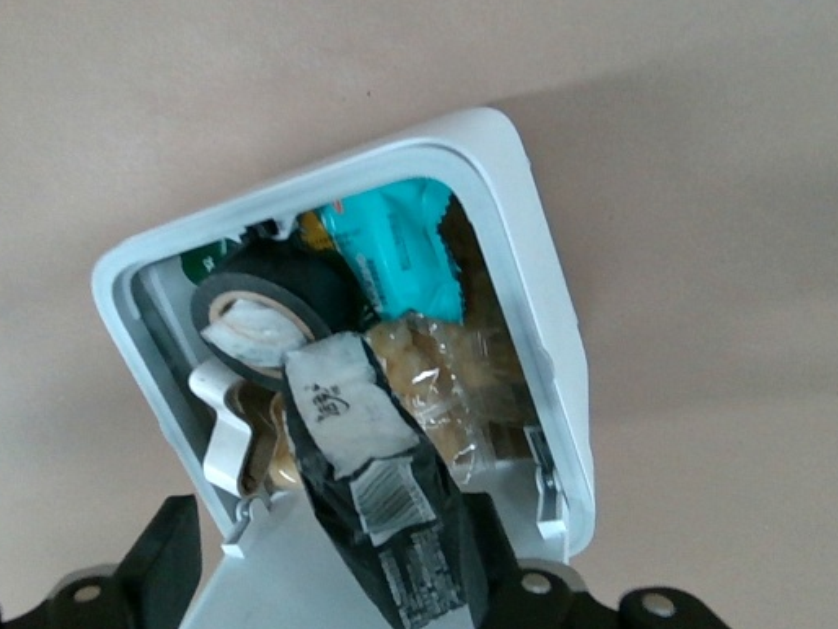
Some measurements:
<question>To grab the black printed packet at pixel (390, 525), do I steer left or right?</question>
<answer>right</answer>
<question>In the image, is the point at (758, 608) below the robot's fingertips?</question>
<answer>yes</answer>
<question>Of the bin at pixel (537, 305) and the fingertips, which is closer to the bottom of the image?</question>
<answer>the fingertips</answer>
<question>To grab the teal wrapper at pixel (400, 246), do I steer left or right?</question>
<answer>right</answer>
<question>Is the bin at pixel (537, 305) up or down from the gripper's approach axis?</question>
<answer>up</answer>
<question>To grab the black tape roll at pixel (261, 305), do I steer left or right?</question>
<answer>left</answer>
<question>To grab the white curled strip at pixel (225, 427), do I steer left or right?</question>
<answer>left</answer>
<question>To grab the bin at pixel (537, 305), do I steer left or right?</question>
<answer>right</answer>
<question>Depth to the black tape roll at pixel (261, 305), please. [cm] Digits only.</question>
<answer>20.7</answer>
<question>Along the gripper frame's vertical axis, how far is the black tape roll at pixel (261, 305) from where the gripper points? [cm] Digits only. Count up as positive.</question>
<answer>4.9</answer>
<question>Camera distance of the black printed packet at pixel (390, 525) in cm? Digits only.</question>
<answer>17.8</answer>
